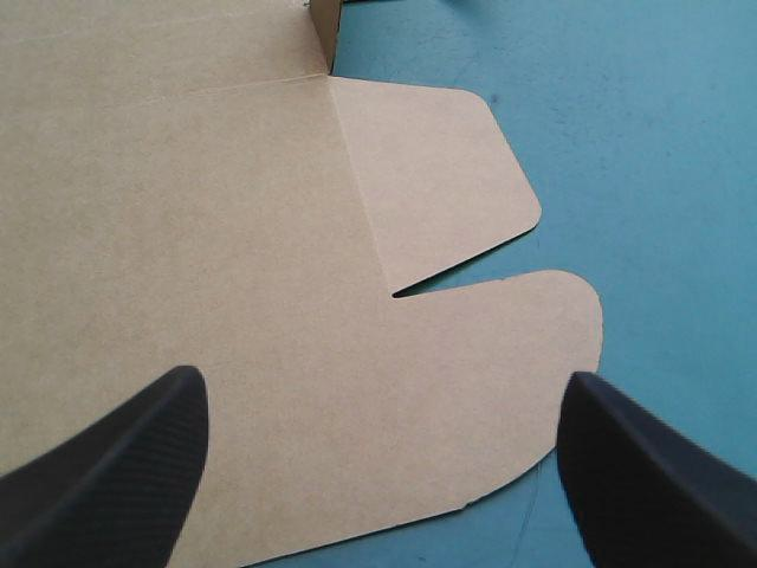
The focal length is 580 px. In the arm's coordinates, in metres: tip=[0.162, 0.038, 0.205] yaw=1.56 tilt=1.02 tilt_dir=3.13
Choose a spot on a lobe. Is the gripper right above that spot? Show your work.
Lobe: pixel (496, 344)
Where the gripper would land: (376, 550)
Gap right in the image: about 0.056 m
Gap up in the image: about 0.090 m
Image right, in the arm's axes = (cos(yaw), sin(yaw)) = (cos(1.56), sin(1.56)) = (0.011, 1.000)
Image up, in the arm's axes = (-sin(yaw), cos(yaw)) = (-1.000, 0.011)
Move = gap right * image right + gap up * image up = 0.056 * (0.011, 1.000) + 0.090 * (-1.000, 0.011) = (-0.089, 0.057) m
Target = tip + move = (0.162, 0.038) + (-0.089, 0.057) = (0.073, 0.095) m
Distance to move = sqrt((-0.089)^2 + 0.057^2) = 0.106 m
Lined up (within 0.02 m)? 0.106 >= 0.02, so no
